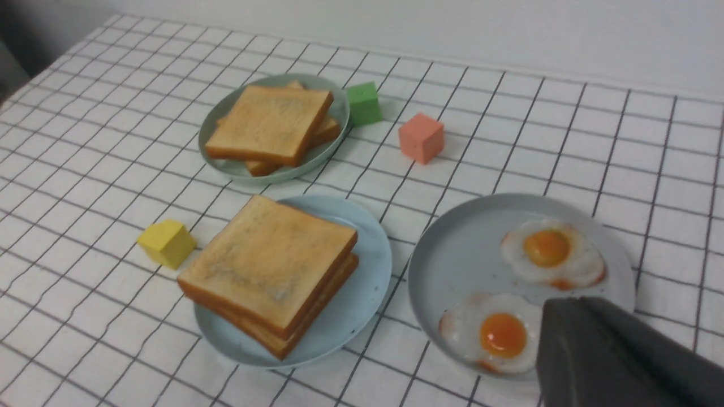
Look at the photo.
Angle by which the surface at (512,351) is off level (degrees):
17
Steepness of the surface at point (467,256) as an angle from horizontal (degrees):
1
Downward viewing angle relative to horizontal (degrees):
47
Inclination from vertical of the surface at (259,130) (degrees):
87
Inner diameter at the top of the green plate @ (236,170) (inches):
7
